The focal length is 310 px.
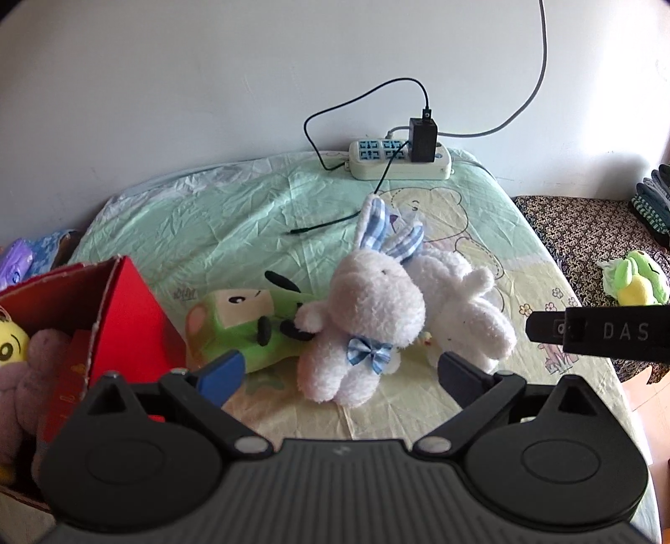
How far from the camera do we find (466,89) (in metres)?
0.483

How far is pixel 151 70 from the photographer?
0.372 meters

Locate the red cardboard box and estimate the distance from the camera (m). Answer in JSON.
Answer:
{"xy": [126, 306], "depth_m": 0.182}

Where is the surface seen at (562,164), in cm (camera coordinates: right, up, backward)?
(55.6, 29.2, -61.6)

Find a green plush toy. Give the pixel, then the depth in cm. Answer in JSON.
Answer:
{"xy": [247, 331], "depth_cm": 22.5}

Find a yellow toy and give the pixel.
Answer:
(13, 347)

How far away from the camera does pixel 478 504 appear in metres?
0.041

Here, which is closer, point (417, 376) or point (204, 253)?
point (417, 376)

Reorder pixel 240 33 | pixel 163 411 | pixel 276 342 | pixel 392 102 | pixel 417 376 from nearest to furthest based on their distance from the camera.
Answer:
pixel 163 411 < pixel 276 342 < pixel 417 376 < pixel 240 33 < pixel 392 102

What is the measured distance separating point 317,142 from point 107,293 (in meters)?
0.472

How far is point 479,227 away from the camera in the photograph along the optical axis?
0.400 metres

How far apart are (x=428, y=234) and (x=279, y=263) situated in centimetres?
19.1

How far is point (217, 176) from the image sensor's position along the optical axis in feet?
1.674

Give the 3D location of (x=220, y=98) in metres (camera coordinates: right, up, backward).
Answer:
(-0.218, 0.315, -0.447)

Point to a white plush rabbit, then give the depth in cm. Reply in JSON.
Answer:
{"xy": [369, 322], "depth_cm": 20.2}

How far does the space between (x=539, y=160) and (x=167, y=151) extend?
82.2 cm

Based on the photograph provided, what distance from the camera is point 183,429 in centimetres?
6.1

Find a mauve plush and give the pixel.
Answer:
[38,368]

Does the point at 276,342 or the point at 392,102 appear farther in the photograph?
the point at 392,102

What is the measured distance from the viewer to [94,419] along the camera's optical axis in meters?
0.055

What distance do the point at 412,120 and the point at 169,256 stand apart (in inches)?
15.95

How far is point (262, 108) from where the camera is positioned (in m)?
0.477

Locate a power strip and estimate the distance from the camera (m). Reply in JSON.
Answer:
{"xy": [400, 161], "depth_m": 0.463}
